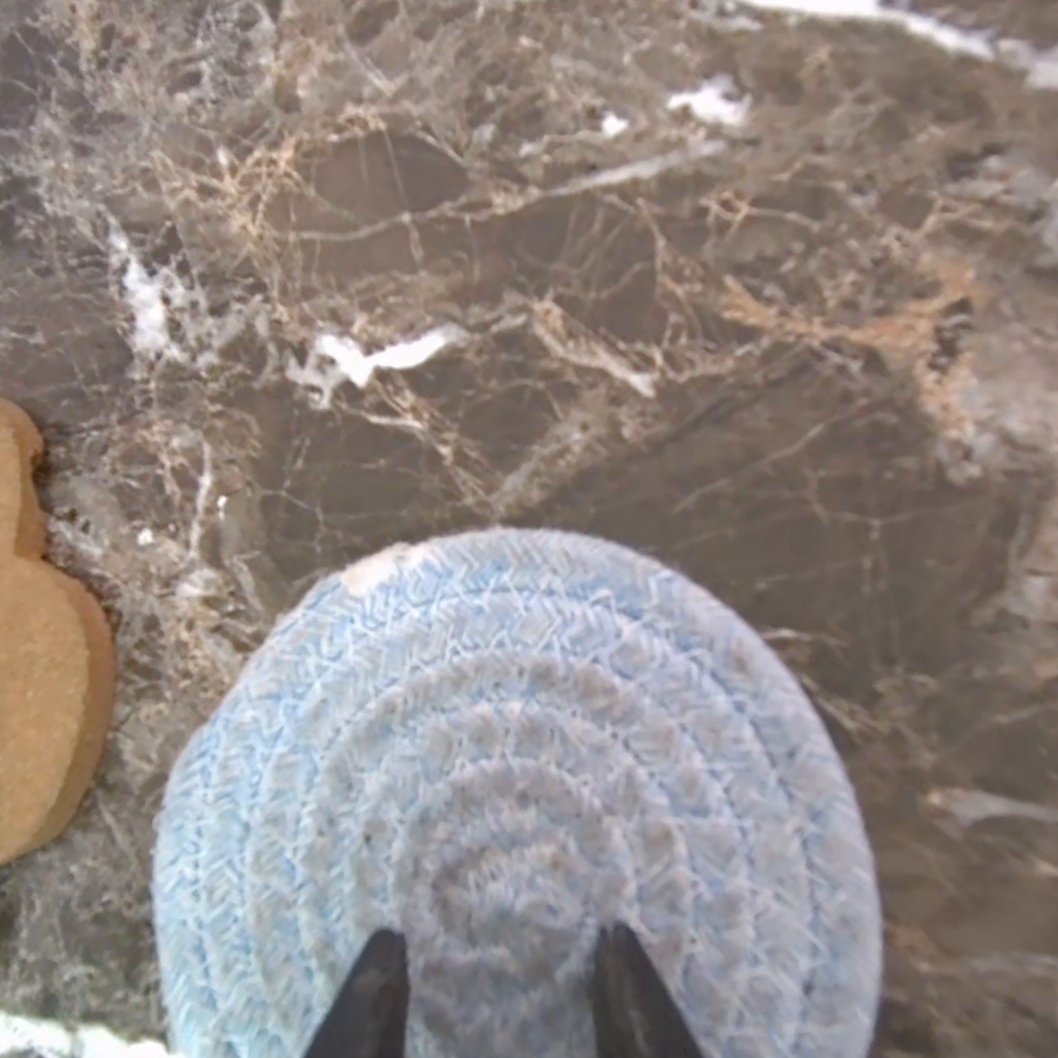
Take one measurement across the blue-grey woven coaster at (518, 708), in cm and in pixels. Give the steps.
Physical span ≈ 11.0 cm
Edges: (153, 856), (873, 856)
Span in pixels = 873 - 153 = 720 px
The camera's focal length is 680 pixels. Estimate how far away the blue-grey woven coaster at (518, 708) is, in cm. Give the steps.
Depth = focal length * physical span / span in pixels = 680 * 11.0 / 720 = 10.4 cm
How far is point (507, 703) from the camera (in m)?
0.102
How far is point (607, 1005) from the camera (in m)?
0.083
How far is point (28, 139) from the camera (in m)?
0.143
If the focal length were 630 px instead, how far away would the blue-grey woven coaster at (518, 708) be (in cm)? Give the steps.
Depth = focal length * physical span / span in pixels = 630 * 11.0 / 720 = 9.6 cm
